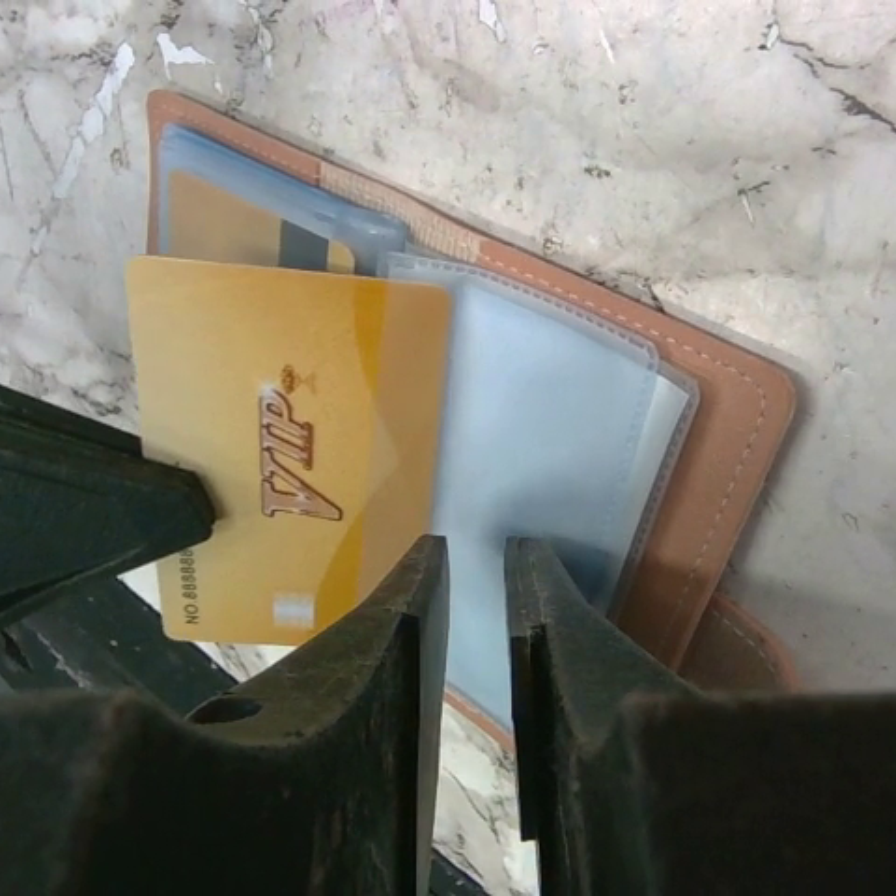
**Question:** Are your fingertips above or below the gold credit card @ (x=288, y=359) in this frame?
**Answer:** below

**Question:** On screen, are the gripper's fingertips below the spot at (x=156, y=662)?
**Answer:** no

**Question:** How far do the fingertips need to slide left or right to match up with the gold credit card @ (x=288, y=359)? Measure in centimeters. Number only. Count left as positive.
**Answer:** 3

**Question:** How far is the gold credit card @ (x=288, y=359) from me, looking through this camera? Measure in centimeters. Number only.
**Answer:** 14

